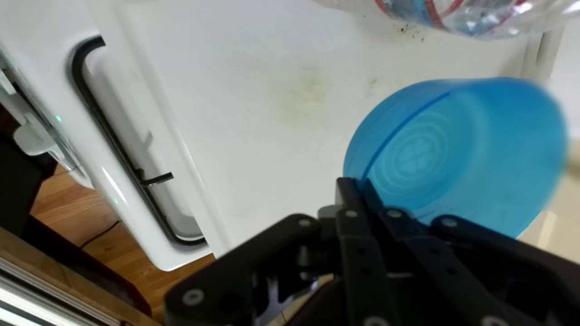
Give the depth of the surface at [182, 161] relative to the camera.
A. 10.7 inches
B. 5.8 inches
A
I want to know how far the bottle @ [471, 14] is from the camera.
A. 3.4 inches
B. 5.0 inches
B
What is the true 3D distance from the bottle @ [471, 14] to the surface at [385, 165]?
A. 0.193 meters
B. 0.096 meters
B
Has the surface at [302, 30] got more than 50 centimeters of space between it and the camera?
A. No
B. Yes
A
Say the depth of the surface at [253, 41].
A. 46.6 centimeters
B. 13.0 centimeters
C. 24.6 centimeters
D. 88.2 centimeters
C
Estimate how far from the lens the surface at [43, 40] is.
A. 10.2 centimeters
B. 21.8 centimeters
B
